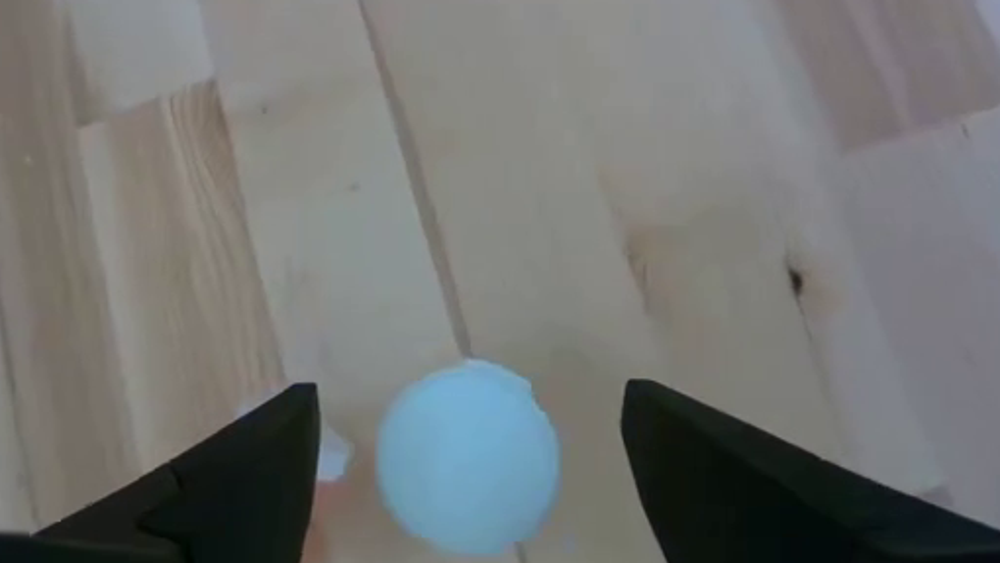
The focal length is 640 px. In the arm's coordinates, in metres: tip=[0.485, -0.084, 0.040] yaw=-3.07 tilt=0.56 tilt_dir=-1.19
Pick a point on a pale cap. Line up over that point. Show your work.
Pale cap: pixel (463, 456)
Spot straight below the gripper: (470, 412)
Gap right in the picture ≈ 0.002 m
Gap up in the picture ≈ -0.005 m
Picture right, in the arm's axes = (cos(yaw), sin(yaw)) = (cos(-3.07), sin(-3.07)) = (-0.997, -0.072)
Picture up, in the arm's axes = (-sin(yaw), cos(yaw)) = (0.072, -0.997)
Move = gap right × picture right + gap up × picture up = 0.002 × (-0.997, -0.072) + (-0.005) × (0.072, -0.997) = (-0.002, 0.005) m
New position = tip + move = (0.485, -0.084) + (-0.002, 0.005) = (0.483, -0.079) m
Length of the move = √((-0.002)² + 0.005²) = 0.005 m
Lined up before moving (within 0.02 m)? 0.005 < 0.02, so yes
